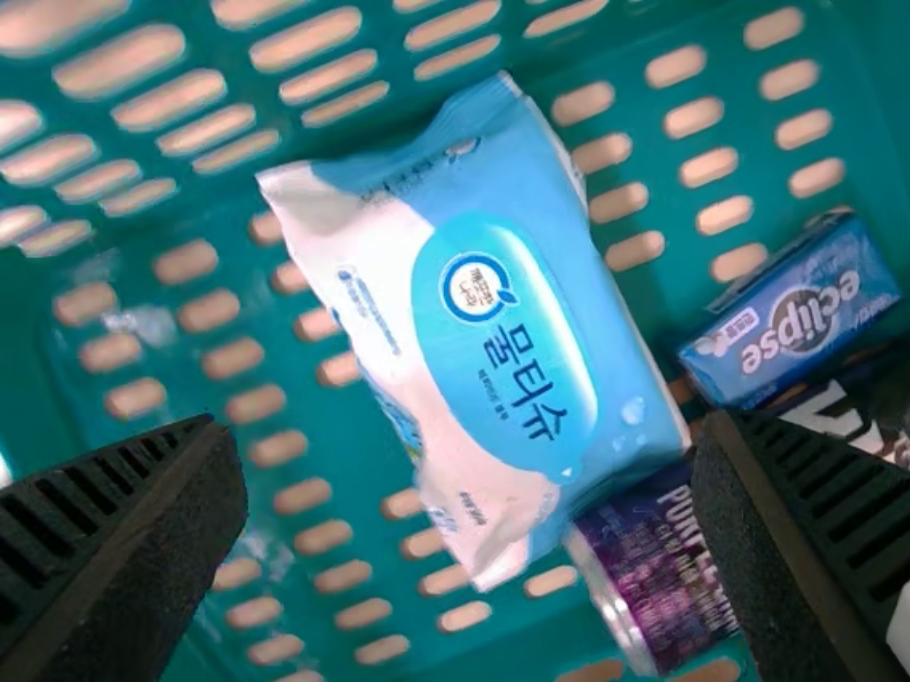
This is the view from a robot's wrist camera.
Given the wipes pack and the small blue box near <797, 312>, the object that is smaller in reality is the small blue box.
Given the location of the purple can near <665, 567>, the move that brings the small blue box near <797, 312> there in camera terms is 2.0 in to the left, 3.0 in down and 1.0 in back.
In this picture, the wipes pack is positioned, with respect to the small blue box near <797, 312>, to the left.
